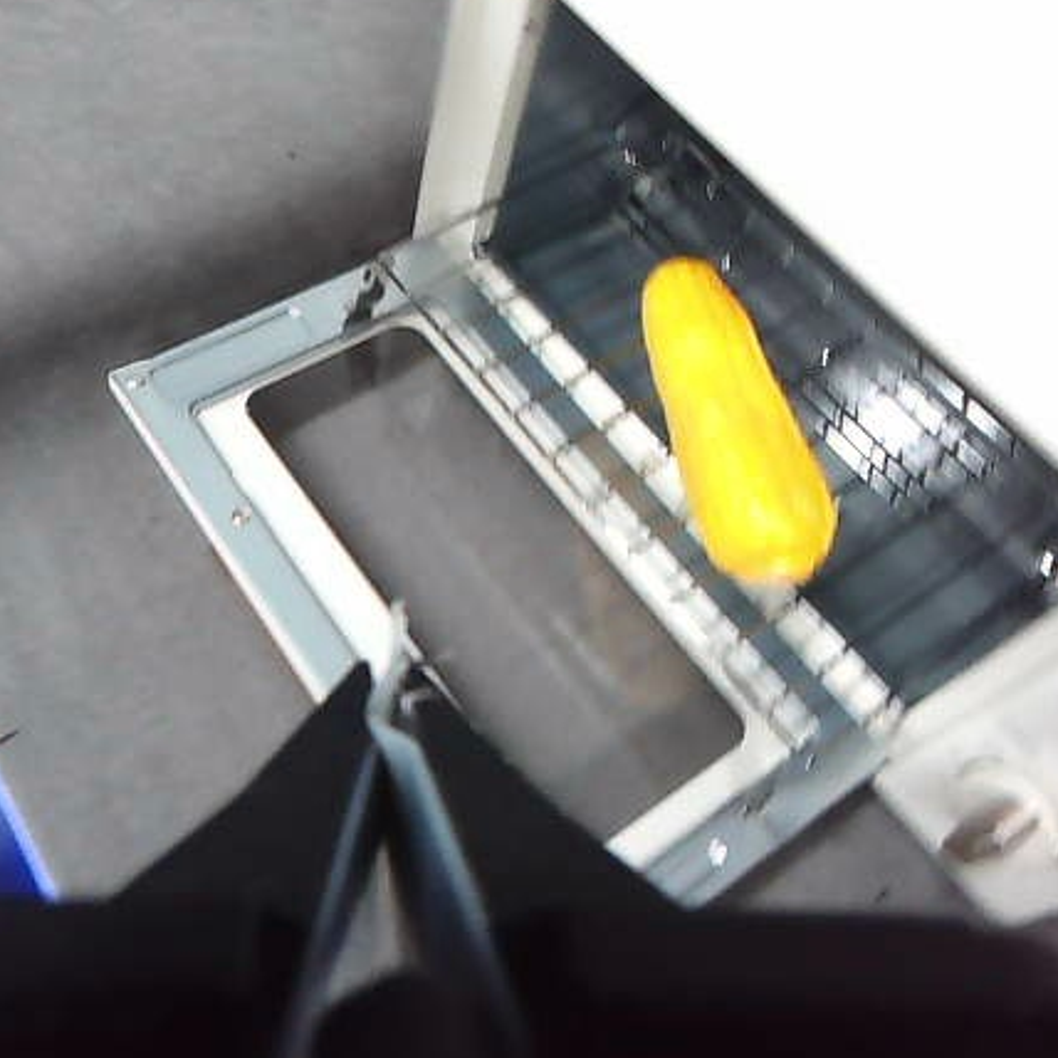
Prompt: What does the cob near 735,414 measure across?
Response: 42 millimeters

